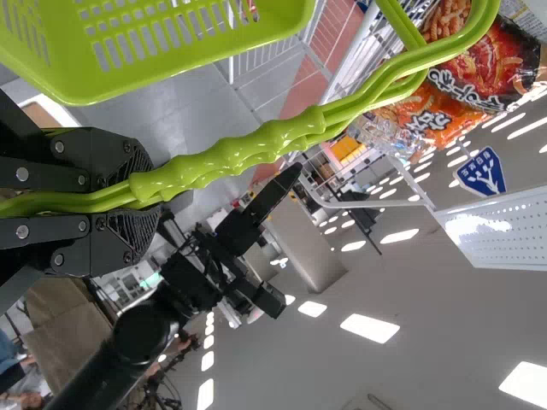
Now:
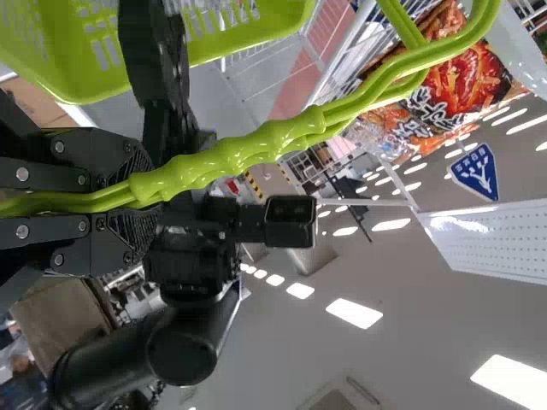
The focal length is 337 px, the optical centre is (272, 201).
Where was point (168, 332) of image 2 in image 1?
moved
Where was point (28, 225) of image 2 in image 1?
on the gripper
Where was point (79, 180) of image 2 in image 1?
on the gripper
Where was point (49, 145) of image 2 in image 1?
on the gripper
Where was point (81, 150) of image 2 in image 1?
on the gripper
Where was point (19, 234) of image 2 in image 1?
on the gripper
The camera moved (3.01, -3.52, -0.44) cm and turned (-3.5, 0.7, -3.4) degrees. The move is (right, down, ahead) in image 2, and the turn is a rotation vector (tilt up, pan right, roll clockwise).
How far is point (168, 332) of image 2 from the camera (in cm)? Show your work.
Match in image 1: it moved, so can't triangulate
Depth ≈ 33.4 cm
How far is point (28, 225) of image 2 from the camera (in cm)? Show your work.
Match in image 1: it moves with the camera, so can't triangulate
Depth ≈ 11.3 cm
